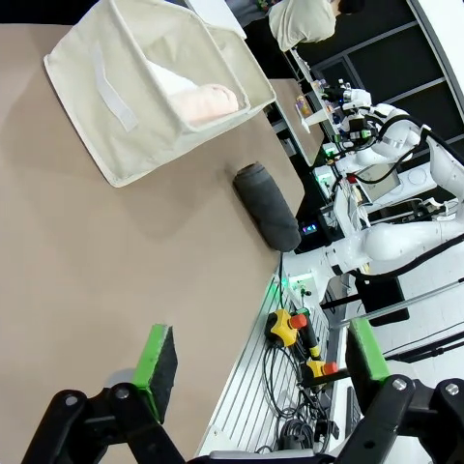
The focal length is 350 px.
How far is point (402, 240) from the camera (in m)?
0.96
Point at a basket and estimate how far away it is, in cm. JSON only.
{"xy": [145, 86], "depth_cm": 34.9}
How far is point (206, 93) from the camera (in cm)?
49.3
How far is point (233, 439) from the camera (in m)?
0.62
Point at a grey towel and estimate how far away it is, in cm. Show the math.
Position in the image: (270, 206)
Edges: (244, 168), (293, 250)
Size in the image = √((293 − 244)² + (250 − 168)²) = 96 px
Real size ≈ 21.0 cm
Distance from the camera = focal length × real size / size in the image = 350 × 21.0 / 96 = 76.6 cm
